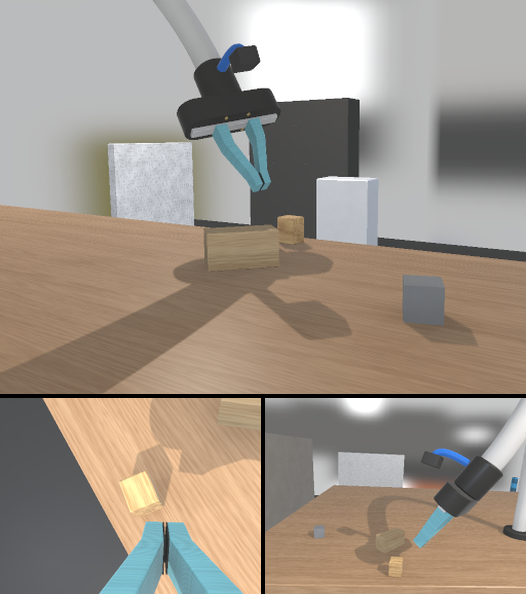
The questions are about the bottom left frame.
Kindly provide the distance between point [104, 550] and point [82, 535]. I need it in centimeters.
12.2cm
Point [104, 550] vs point [21, 402]: is the first one farther from the camera?
No
Compared to point [170, 446], how much farther from the lens is point [78, 551] (centimeters)?
96.7cm
Range to point [118, 479] (centimeters)?
24.4cm
In this picture, how far from the camera is point [193, 414] (centimeters)?
23.9cm
